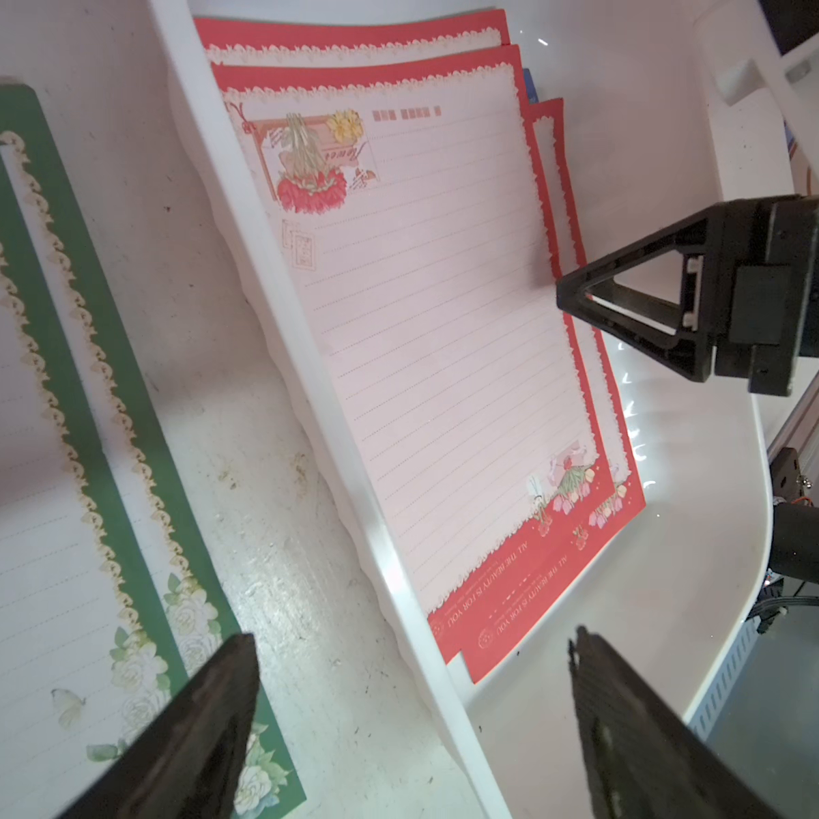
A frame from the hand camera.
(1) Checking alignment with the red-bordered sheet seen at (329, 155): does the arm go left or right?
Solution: left
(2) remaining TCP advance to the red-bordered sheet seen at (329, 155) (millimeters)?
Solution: 153 mm
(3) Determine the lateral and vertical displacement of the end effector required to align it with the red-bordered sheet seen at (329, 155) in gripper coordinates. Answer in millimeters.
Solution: left: 34 mm and up: 88 mm
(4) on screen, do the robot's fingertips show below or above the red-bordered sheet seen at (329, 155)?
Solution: below
